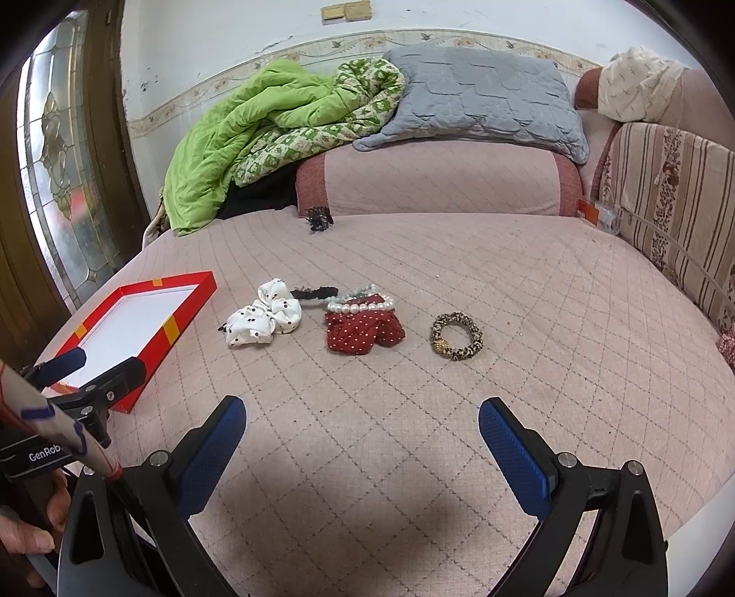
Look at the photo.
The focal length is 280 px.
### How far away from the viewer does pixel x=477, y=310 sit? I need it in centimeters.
31.0 cm

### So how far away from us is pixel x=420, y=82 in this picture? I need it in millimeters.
535 mm

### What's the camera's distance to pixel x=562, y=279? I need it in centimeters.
34.0 cm

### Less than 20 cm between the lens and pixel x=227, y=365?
no

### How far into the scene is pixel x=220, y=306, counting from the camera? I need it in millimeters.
372 mm

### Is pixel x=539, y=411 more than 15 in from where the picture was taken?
no

